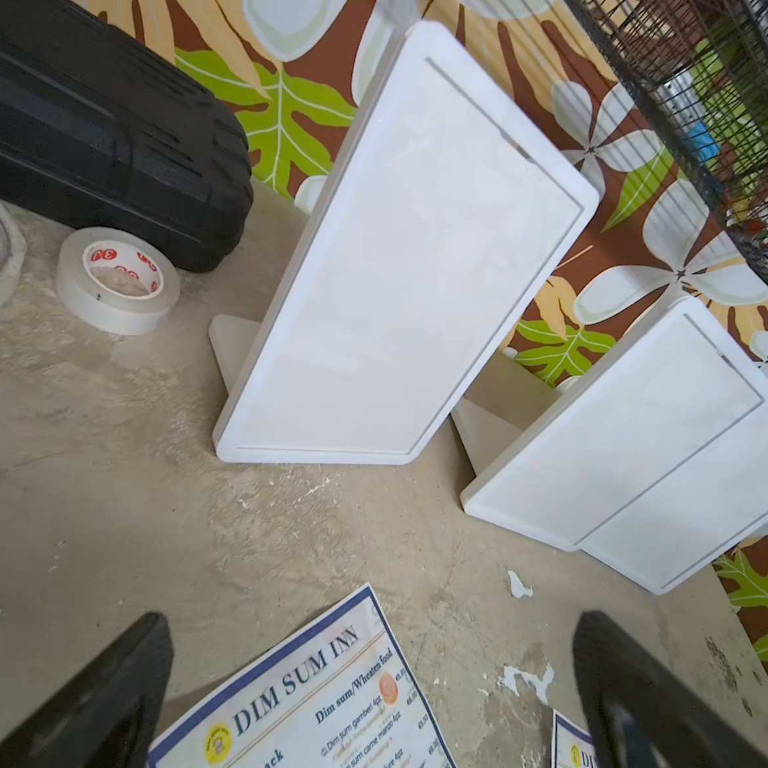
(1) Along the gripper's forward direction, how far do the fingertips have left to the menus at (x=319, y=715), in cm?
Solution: 6.2 cm
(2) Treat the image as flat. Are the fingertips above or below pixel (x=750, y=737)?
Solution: above
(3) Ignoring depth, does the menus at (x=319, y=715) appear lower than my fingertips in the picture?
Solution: yes
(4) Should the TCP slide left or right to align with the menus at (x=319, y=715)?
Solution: left
